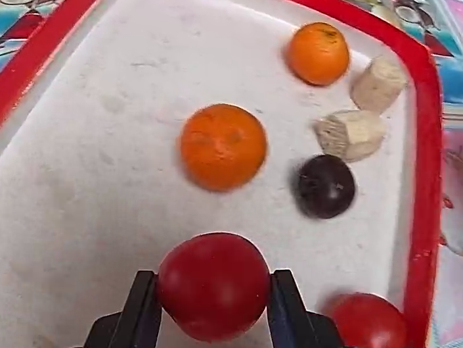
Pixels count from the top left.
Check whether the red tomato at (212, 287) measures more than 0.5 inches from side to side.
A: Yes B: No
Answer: A
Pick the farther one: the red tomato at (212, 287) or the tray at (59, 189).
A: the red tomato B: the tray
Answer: B
